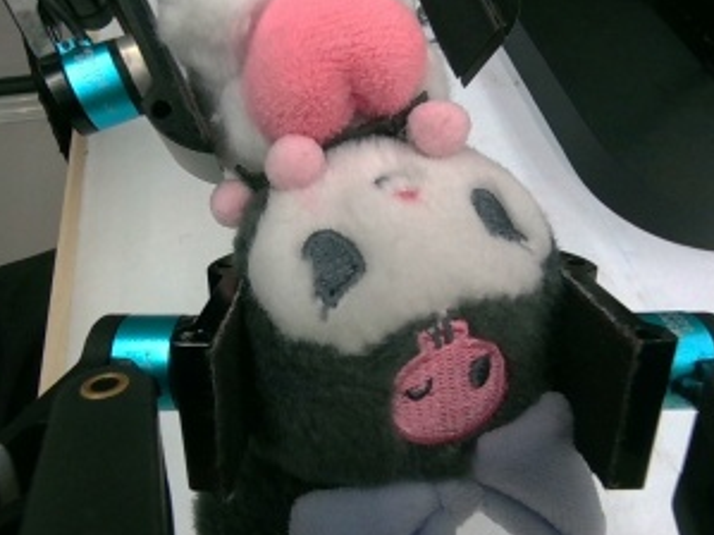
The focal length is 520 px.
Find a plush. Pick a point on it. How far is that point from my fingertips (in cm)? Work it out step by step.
Where the fingertips would meet: at (382, 297), depth: about 11.2 cm
Plush: at (395, 423), depth: about 6.6 cm
Ahead = object depth - fingertip depth = 6.6 - 11.2 = -4.6 cm
Right of the fingertips: about -0.2 cm
Down from the fingertips: about 1.3 cm
Total distance = sqrt(ahead^2 + right^2 + down^2) = sqrt((-4.6)^2 + (-0.2)^2 + 1.3^2) = 4.8 cm
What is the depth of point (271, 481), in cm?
7.4
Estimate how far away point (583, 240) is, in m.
0.29
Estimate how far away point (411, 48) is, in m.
0.07
